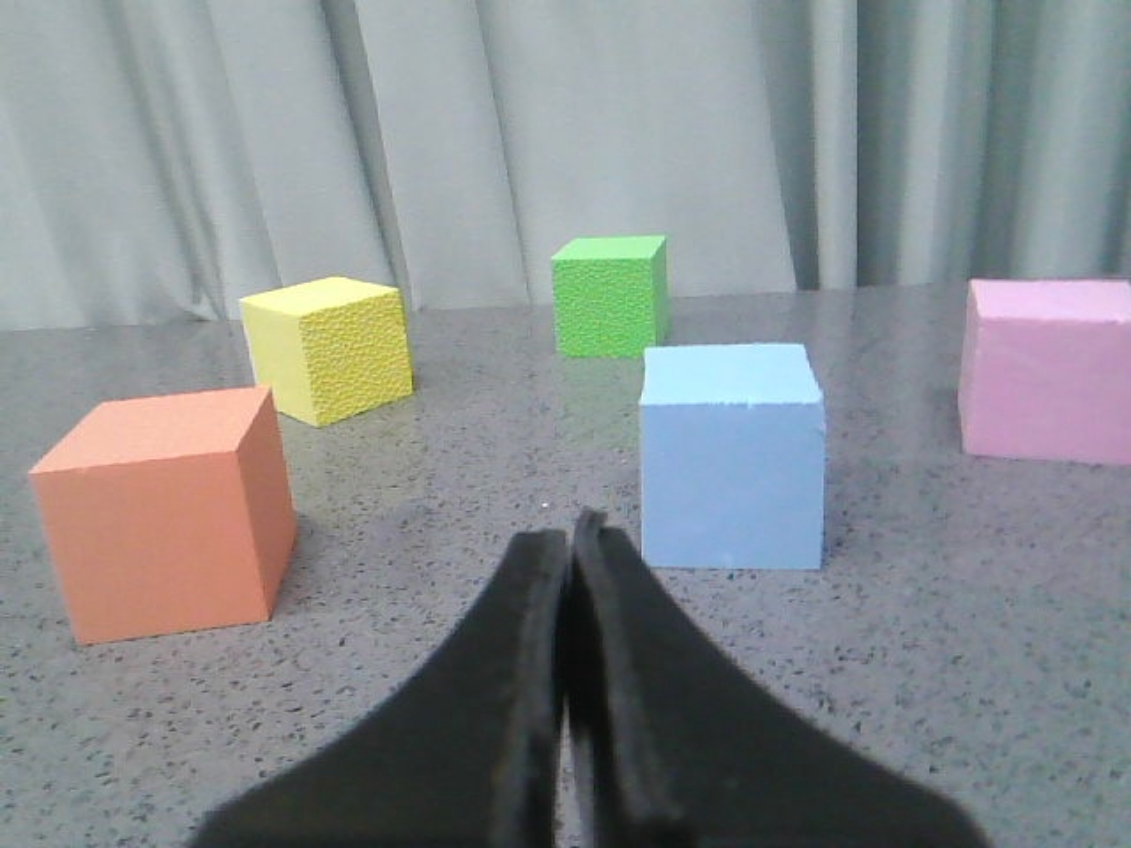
Knock the pink cube seen at [1047, 348] into the orange cube seen at [166, 511]: which way does the orange cube seen at [166, 511] go on camera, right or left? -> left
If the orange cube seen at [166, 511] were moved to exactly where the yellow textured cube seen at [327, 340] is, would it look bigger in the photo? -> no
If the pink cube seen at [1047, 348] started tipping sideways toward the orange cube seen at [166, 511], which side of the pink cube seen at [1047, 348], left or right as the camera sees it, would need a brace? -> left
Of two statements, 'the yellow textured cube seen at [327, 340] is left of the centre' and 'the yellow textured cube seen at [327, 340] is right of the centre', which is false, the second or the first? -> the second
Viewing this image upside down (turned, not mirrored), which side of the yellow textured cube seen at [327, 340] is the green cube seen at [610, 281] on, right or left? -> left
